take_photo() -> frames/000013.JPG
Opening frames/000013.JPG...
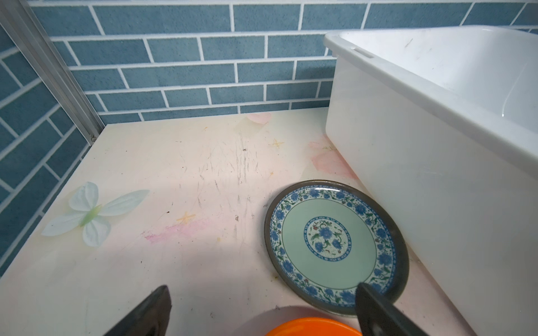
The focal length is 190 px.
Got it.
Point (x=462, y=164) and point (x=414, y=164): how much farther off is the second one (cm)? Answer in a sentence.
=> The gap is 4 cm.
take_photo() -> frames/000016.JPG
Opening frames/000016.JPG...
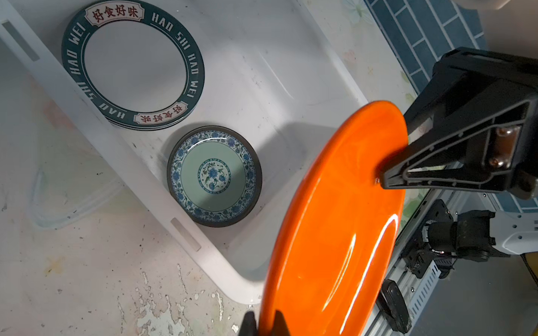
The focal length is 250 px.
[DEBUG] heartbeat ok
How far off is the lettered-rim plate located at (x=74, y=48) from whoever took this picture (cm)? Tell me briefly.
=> Looks like 32 cm.
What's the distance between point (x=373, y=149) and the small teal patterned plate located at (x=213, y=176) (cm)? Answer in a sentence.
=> That's roughly 30 cm.
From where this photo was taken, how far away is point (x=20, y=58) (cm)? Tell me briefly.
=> About 21 cm.
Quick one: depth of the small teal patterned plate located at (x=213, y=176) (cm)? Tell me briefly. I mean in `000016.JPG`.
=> About 40 cm from the camera.
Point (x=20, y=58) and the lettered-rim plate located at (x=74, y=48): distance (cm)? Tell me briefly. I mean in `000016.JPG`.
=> About 14 cm, straight-line.
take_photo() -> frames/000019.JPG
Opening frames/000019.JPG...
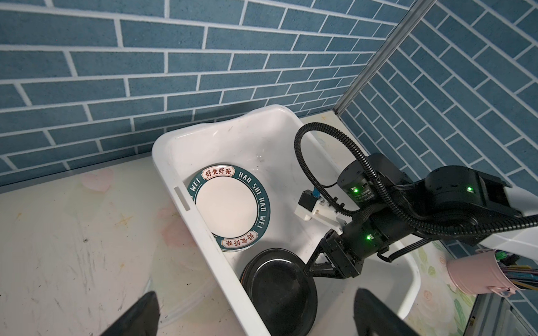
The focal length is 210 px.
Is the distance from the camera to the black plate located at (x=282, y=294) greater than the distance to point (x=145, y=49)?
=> yep
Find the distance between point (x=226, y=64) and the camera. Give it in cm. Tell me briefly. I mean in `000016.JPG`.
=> About 45 cm.
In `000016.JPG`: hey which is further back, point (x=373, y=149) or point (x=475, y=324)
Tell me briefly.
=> Point (x=475, y=324).
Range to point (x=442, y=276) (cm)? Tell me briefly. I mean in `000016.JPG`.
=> Looks like 60 cm.
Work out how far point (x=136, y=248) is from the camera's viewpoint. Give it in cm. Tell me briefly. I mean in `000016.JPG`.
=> 34 cm.
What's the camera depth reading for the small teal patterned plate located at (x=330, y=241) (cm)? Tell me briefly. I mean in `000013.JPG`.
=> 22 cm, roughly.
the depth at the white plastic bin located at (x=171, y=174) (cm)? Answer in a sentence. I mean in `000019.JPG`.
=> The white plastic bin located at (x=171, y=174) sits about 29 cm away.
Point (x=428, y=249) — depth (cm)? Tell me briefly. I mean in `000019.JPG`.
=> About 66 cm from the camera.
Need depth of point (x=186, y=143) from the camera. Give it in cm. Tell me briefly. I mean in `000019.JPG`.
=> 35 cm, roughly.
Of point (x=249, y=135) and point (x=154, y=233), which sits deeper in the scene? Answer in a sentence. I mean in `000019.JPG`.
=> The more distant is point (x=249, y=135).
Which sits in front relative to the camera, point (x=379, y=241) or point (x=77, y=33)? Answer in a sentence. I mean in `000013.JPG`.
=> Point (x=379, y=241) is in front.
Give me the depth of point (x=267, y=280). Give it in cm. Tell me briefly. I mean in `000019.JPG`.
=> 38 cm.
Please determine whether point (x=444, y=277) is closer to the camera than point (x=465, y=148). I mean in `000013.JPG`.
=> nope
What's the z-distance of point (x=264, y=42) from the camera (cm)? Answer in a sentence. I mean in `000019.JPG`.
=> Its depth is about 43 cm.
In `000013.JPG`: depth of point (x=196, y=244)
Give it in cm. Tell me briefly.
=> 22 cm.
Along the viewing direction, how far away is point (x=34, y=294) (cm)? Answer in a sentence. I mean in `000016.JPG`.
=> Point (x=34, y=294) sits about 29 cm away.
